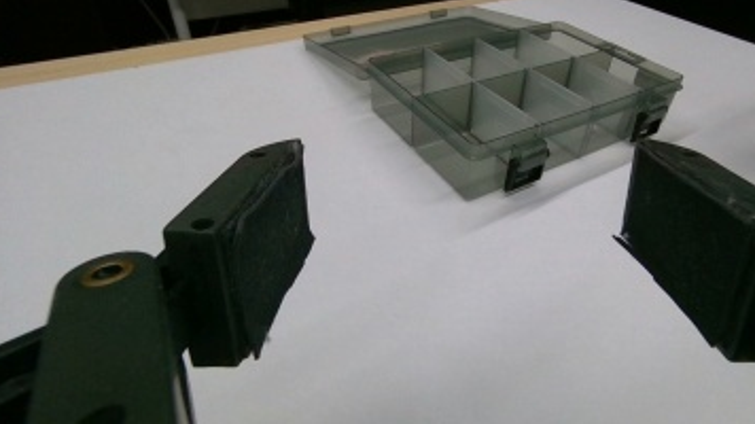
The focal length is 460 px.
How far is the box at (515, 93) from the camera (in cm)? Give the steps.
Physical span ~ 21.9 cm
Edges: (383, 117), (667, 67)
Span in the image = sqrt((667 - 383)**2 + (117 - 67)**2) = 288 px
Depth = focal length * physical span / span in the image = 460 * 21.9 / 288 = 35.0 cm
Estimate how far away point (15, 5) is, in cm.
130.7
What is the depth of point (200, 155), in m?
0.294
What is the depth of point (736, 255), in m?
0.076
